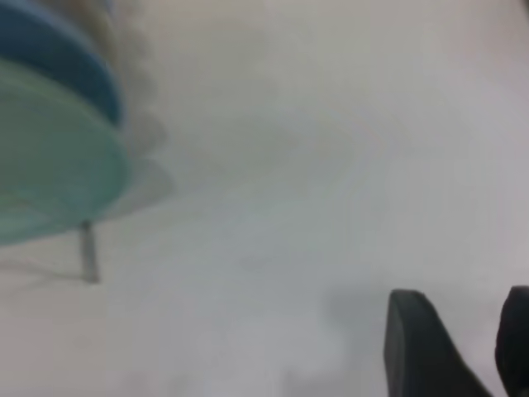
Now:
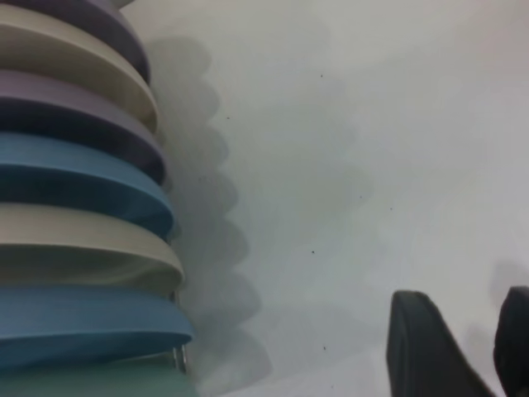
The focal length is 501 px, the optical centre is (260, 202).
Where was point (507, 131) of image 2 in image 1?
[379, 21]
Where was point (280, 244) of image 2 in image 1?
[198, 93]
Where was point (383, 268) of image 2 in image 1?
[287, 112]
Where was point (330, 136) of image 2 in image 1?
[246, 11]
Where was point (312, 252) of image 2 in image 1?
[228, 100]
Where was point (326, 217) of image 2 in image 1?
[241, 73]
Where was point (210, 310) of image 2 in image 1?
[125, 147]
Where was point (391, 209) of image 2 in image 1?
[295, 69]
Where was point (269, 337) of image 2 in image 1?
[185, 168]
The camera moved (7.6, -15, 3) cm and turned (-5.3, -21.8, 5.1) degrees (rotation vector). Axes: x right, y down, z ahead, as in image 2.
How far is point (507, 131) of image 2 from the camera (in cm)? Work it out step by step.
In image 1: (379, 21)
Lens distortion: small
With the camera's turn undone = (379, 21) rotated by (5.3, 21.8, -5.1) degrees = (600, -96)
Parallax in y = -96 − 131 = -227 px
Pixels from centre = -96 − 202 = -298 px
Depth = (focal length × move down − pixels from centre × move ahead) ÷ parallax = (501 × (-15) − (-298) × 3) ÷ (-227) = (-7515 − (-894)) ÷ (-227) = -6621 ÷ (-227) = 29.2 cm
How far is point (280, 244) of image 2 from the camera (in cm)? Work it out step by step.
In image 1: (198, 93)
Lens distortion: small
With the camera's turn undone = (198, 93) rotated by (5.3, 21.8, -5.1) degrees = (380, 37)
Parallax in y = 37 − 244 = -207 px
Pixels from centre = 37 − 202 = -165 px
Depth = (focal length × move down − pixels from centre × move ahead) ÷ parallax = (501 × (-15) − (-165) × 3) ÷ (-207) = (-7515 − (-495)) ÷ (-207) = -7020 ÷ (-207) = 33.9 cm
